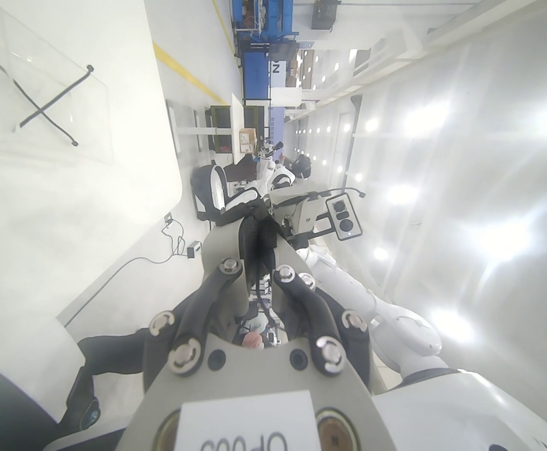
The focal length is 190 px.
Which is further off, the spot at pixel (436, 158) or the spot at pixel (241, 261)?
The spot at pixel (436, 158)

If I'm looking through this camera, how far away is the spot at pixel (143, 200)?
359 millimetres

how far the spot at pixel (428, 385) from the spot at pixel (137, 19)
809 millimetres

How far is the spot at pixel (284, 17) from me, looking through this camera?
4315 millimetres

